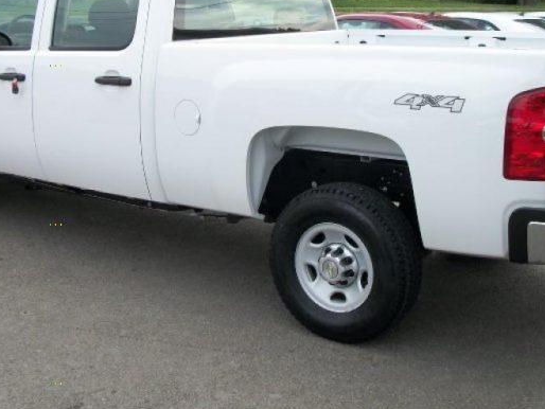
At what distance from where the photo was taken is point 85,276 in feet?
17.7

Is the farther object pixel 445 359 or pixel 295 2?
pixel 295 2

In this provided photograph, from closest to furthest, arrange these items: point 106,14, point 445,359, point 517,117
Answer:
point 517,117, point 445,359, point 106,14

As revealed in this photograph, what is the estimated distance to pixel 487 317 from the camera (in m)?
4.87

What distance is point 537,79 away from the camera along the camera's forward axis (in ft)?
11.6

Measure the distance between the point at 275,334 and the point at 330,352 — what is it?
1.21 feet

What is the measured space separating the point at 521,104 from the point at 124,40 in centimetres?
242

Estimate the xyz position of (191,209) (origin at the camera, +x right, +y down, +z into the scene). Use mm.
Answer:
(-473, 27, 4910)

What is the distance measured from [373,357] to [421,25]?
32.6ft

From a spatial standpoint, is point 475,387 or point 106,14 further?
point 106,14

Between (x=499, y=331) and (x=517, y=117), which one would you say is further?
(x=499, y=331)

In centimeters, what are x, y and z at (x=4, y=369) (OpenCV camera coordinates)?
(-129, 79, 408)

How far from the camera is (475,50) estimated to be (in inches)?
145

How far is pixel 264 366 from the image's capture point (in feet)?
13.7

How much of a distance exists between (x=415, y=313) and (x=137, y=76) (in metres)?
2.10

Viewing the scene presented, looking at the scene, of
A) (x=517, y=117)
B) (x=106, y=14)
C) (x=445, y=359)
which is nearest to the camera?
(x=517, y=117)

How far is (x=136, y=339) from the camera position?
445 cm

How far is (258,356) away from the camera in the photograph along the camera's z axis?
4280 millimetres

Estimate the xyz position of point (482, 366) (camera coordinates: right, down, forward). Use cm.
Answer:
(105, 80, 424)

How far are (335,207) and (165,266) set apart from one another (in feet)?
5.86

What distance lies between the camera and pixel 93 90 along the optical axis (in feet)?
16.5

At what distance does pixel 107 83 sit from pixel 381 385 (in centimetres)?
233

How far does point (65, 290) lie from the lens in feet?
16.8
